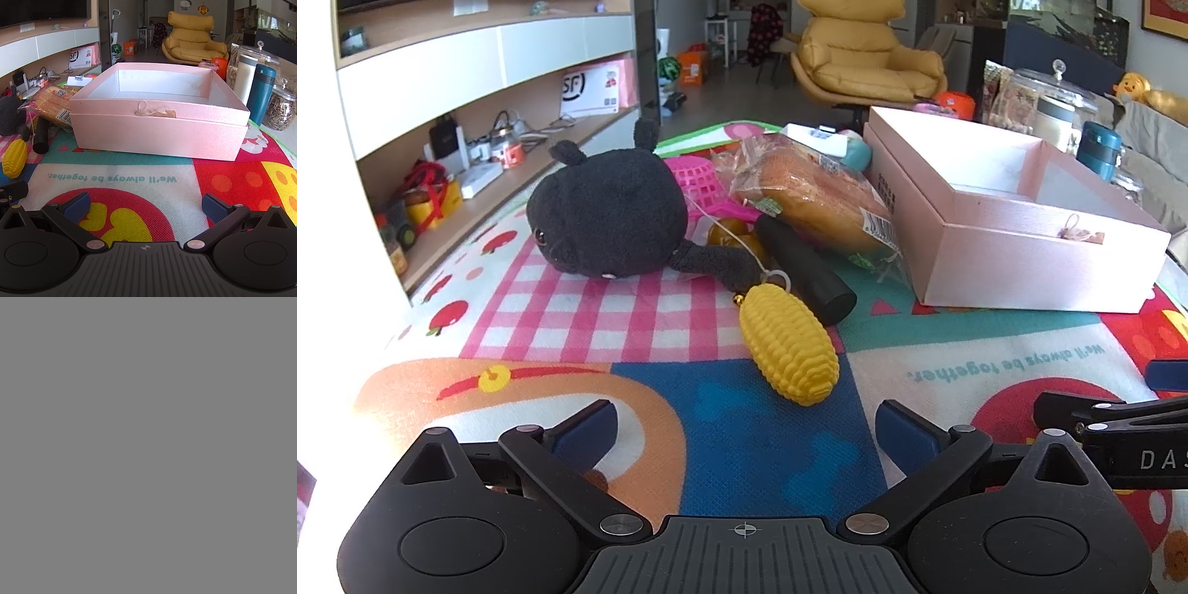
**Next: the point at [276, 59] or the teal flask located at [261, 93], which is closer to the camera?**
the teal flask located at [261, 93]

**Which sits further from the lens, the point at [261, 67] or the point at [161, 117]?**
the point at [261, 67]

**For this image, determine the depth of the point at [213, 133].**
170 mm

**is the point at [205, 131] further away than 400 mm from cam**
nope

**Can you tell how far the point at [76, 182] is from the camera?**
166 mm

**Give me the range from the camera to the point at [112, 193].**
158 mm

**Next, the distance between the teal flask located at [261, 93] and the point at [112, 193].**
446 mm

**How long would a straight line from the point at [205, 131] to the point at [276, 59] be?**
686 mm

